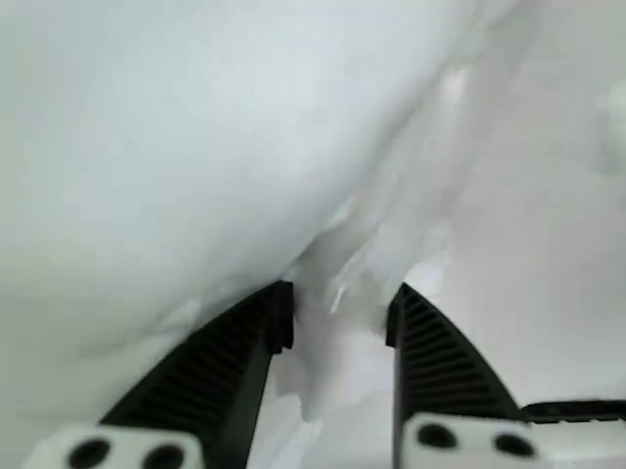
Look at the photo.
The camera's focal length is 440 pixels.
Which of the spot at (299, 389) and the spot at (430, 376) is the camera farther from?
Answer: the spot at (299, 389)
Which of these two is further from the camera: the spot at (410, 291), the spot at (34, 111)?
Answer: the spot at (410, 291)
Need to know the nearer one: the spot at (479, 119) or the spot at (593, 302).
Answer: the spot at (479, 119)
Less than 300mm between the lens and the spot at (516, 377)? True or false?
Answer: true
